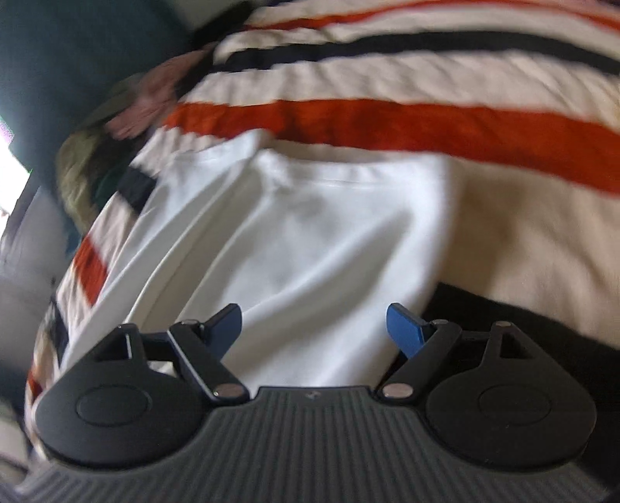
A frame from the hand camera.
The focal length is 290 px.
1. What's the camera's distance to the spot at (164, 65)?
110.0 cm
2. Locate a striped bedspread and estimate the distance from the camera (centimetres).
(387, 120), 29.1 cm
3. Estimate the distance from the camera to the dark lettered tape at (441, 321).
This image doesn't seem to have a dark lettered tape in it.
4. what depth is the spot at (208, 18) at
133.9 cm
